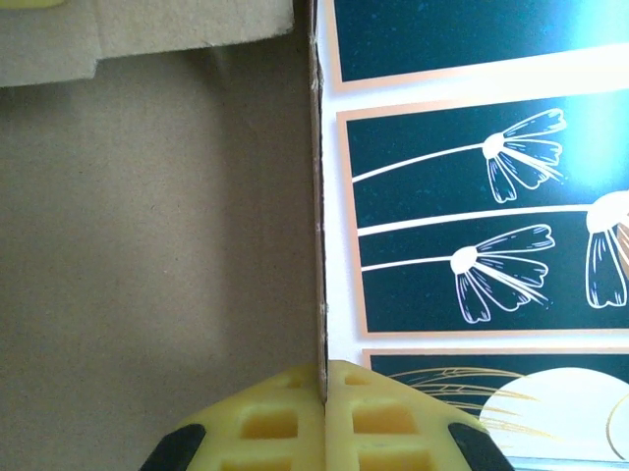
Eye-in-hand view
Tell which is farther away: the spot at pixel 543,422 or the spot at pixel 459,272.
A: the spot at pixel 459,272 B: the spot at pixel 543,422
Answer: B
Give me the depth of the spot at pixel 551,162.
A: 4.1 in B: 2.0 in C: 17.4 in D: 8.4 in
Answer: C
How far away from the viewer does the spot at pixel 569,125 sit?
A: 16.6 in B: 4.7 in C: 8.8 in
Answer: A
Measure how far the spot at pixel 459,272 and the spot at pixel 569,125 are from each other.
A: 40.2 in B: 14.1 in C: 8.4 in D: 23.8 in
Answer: C
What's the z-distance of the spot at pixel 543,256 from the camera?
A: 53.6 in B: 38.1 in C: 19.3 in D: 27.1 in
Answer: C
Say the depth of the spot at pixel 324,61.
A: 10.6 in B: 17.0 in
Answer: B
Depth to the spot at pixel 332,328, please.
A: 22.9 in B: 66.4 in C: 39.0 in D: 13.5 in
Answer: A
